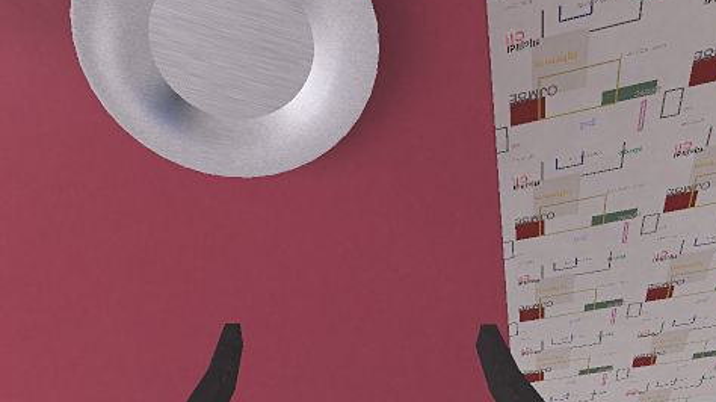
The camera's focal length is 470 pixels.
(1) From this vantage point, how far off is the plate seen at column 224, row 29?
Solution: ~29.6 cm
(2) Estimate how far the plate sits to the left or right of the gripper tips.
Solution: Left 7.5 cm
